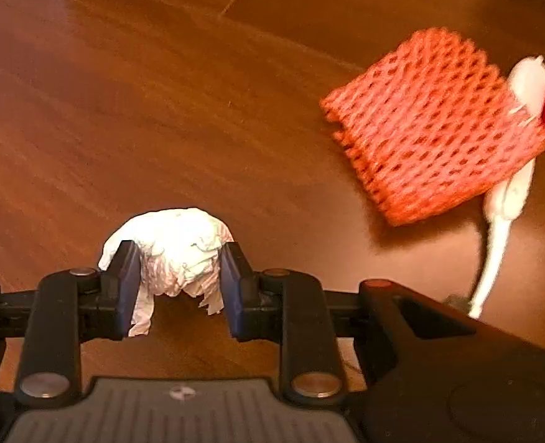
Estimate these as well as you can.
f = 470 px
What's the distance to the white toothbrush at pixel x=504, y=198 from the camera position in centimetres?
20.4 cm
Next, the distance between the point at x=26, y=161 and the crumpled white paper ball at pixel x=178, y=250. Answer in centimetres.
15.8 cm
Give me the range from the camera to the crumpled white paper ball at pixel x=178, y=250. Answer in centimetres.
14.8 cm
Depth to the point at x=140, y=208, please. Answer in centimetres.
23.1 cm
